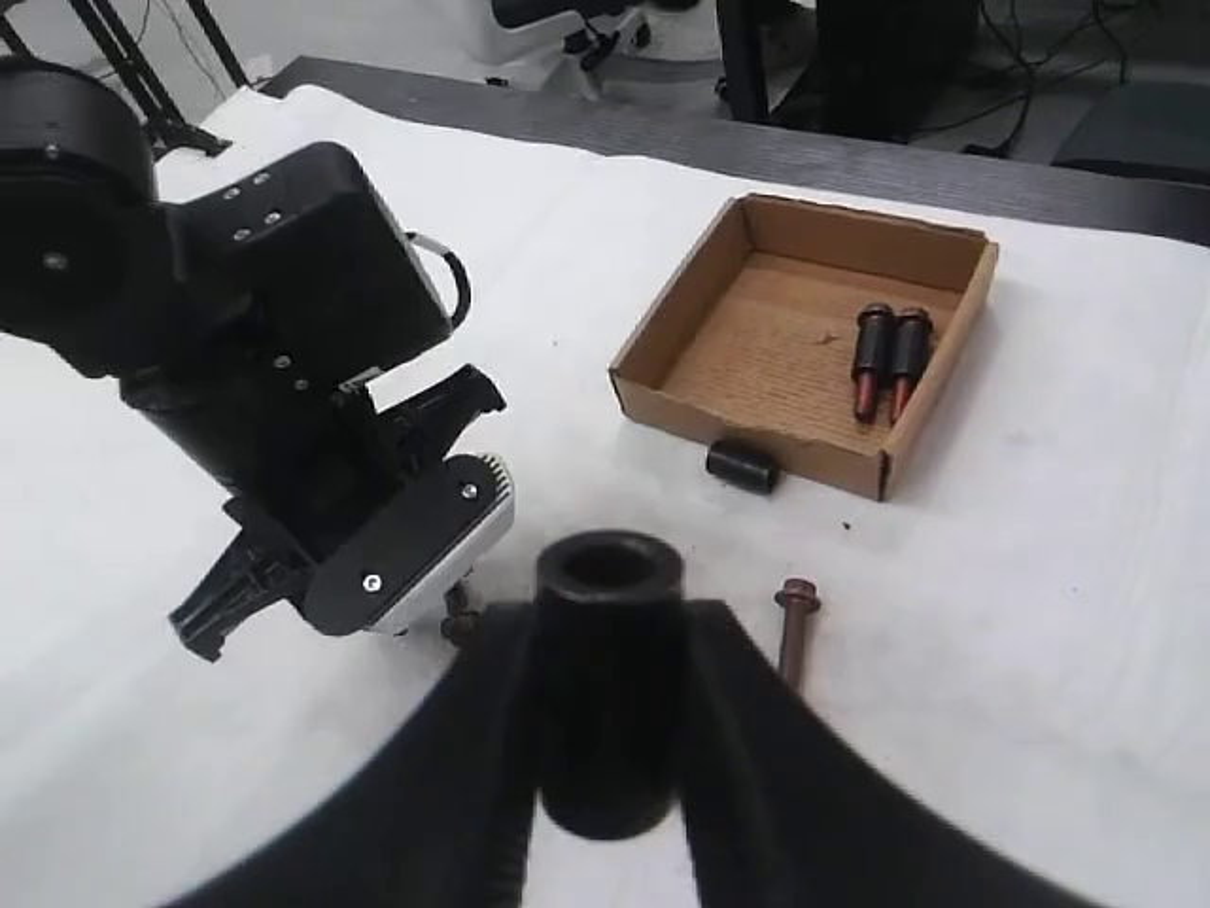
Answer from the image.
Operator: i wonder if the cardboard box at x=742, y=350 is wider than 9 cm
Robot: Yes.
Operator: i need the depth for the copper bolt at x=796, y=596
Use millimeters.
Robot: 415 mm.
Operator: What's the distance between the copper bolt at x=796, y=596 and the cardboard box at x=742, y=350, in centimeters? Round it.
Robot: 16 cm.
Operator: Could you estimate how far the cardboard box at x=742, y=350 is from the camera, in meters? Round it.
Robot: 0.53 m.
